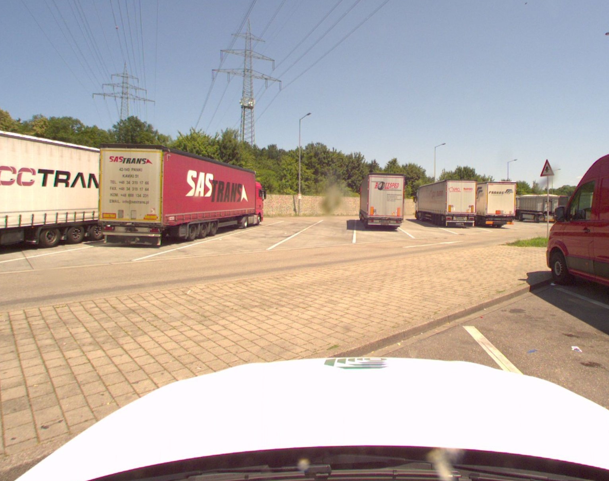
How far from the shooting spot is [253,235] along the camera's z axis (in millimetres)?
22498

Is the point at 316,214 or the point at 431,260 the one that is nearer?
the point at 431,260

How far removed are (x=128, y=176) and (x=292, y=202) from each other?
33.4 m

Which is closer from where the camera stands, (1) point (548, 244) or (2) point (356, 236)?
(1) point (548, 244)

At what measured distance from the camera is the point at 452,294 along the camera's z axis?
21.2 ft

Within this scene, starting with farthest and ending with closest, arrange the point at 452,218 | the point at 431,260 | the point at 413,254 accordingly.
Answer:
the point at 452,218, the point at 413,254, the point at 431,260

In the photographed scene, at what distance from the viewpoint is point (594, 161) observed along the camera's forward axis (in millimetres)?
6158

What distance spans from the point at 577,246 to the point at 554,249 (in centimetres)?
124

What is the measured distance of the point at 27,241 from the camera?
50.7 ft

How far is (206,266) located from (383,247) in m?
7.73

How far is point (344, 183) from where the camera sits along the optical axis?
58473 millimetres

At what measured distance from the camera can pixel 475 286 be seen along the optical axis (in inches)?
280

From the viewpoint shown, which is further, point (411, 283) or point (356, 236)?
point (356, 236)

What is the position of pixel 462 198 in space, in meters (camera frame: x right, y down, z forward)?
(13.19, -3.46, 30.33)

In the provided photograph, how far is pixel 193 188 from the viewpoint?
18.5 metres

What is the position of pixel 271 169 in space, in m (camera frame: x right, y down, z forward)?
(-4.18, -9.76, 53.09)

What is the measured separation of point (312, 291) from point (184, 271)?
15.6ft

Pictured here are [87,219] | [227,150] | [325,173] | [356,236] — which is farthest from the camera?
[325,173]

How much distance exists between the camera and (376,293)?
21.6 ft

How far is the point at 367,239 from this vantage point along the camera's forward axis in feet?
67.0

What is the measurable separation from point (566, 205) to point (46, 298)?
9.91 m

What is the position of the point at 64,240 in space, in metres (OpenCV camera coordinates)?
(-9.56, -0.05, 17.00)

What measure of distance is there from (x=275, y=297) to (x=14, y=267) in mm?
9459
